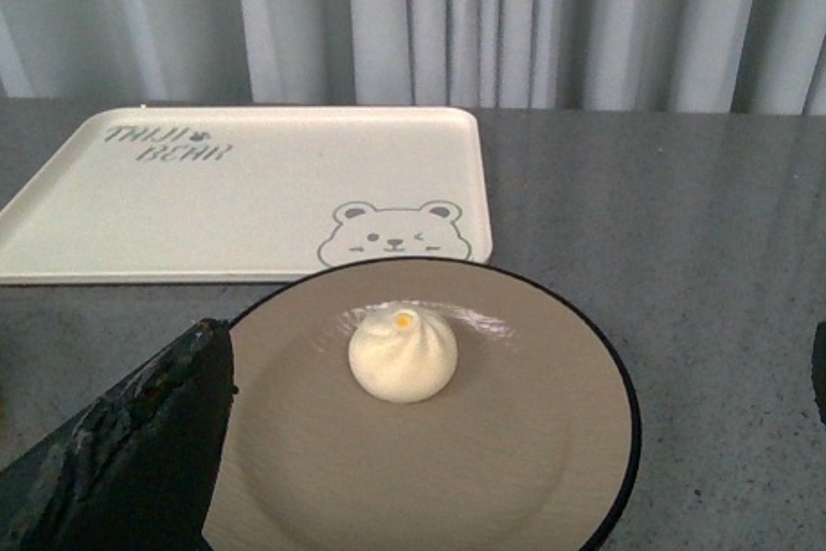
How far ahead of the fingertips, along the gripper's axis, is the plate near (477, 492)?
0.143 m or so.
